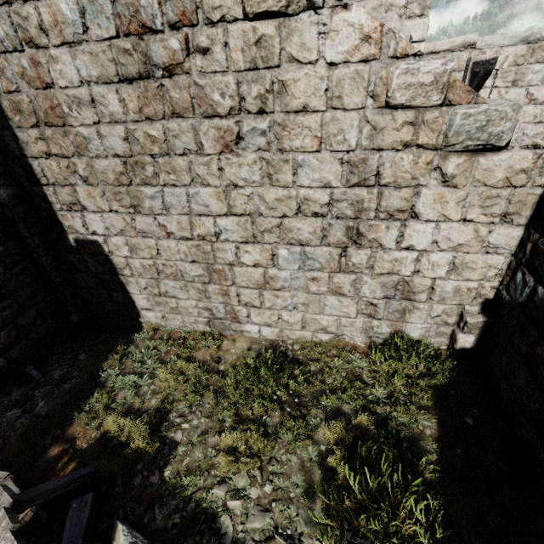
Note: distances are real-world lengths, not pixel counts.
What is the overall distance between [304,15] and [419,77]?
4.78ft

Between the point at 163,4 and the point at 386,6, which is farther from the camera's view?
the point at 386,6

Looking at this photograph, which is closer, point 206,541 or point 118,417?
point 206,541

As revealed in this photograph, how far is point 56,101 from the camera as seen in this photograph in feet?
13.7

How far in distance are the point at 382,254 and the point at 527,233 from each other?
1.80m

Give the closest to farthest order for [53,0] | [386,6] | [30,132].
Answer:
[53,0], [30,132], [386,6]

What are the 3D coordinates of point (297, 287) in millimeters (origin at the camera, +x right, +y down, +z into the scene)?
(456, 286, 4949)

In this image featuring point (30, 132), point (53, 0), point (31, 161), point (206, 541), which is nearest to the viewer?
point (206, 541)

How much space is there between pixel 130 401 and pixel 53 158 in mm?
4445

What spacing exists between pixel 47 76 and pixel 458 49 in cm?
887

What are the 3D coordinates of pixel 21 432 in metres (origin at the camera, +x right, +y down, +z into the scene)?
(-4.27, 2.73, 4.64)

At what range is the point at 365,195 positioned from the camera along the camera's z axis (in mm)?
3879

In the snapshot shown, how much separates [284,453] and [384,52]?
519 cm

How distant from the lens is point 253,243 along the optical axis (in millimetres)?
4656

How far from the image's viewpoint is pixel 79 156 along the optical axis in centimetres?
456

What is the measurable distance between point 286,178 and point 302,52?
1.46m

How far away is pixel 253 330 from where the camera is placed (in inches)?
228

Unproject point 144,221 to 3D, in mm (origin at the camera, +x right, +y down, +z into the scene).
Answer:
(-2320, -917, 4934)

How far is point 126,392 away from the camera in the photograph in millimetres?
5082

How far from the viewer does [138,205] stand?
478 cm

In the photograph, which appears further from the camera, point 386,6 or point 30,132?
point 386,6

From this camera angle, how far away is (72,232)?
548cm

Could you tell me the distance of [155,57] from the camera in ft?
11.6
